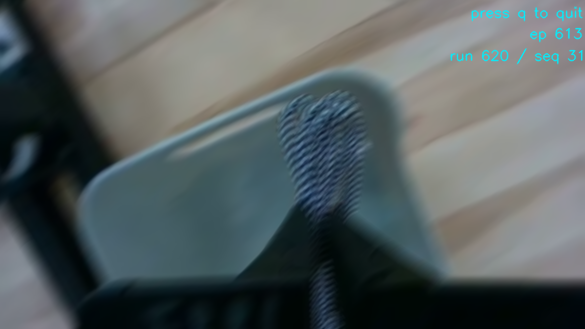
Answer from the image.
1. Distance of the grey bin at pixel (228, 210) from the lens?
19.4 cm
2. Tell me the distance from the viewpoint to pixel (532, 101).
17.0 cm
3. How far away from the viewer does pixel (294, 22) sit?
17.9 cm
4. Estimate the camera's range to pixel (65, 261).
19.0 cm
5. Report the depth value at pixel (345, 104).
10.2 cm
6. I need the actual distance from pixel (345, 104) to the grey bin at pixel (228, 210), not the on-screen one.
12.1 cm
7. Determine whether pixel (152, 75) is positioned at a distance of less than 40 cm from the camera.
Yes
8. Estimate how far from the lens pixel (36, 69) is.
17.8 cm
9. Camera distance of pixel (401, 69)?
17.6 cm
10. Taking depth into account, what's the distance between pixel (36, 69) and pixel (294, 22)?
16.0 cm
